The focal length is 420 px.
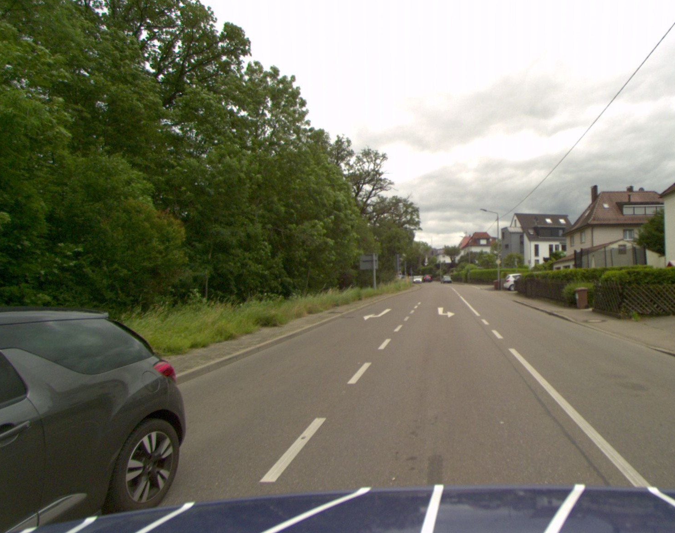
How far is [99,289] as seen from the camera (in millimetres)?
14831

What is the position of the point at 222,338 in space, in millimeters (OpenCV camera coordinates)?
(-2672, 1823, 11358)

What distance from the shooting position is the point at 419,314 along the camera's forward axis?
17632 millimetres

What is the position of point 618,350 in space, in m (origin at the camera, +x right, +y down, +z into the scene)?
(6.21, 1.87, 8.01)

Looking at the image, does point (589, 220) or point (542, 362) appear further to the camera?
point (589, 220)

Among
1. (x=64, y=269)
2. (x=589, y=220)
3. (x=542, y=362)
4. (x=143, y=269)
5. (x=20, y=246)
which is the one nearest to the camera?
(x=542, y=362)

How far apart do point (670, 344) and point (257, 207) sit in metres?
22.6

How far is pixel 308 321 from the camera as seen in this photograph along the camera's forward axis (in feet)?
53.4

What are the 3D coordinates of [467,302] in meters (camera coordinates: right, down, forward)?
(7.75, 2.15, 23.52)

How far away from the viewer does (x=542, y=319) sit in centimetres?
1448

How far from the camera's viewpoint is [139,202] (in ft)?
52.8

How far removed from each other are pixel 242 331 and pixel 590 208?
45228mm

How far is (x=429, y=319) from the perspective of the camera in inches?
623

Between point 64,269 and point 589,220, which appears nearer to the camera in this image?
point 64,269

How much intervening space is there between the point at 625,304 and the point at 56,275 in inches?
682

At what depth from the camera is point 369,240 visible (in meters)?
53.3

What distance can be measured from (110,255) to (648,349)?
15.4 metres

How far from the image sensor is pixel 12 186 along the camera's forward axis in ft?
37.4

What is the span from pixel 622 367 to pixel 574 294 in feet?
36.0

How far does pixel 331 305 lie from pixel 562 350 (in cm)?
1421

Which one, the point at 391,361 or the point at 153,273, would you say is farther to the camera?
the point at 153,273

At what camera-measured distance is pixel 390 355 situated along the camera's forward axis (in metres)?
9.06

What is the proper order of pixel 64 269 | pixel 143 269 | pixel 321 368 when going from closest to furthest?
pixel 321 368 < pixel 64 269 < pixel 143 269
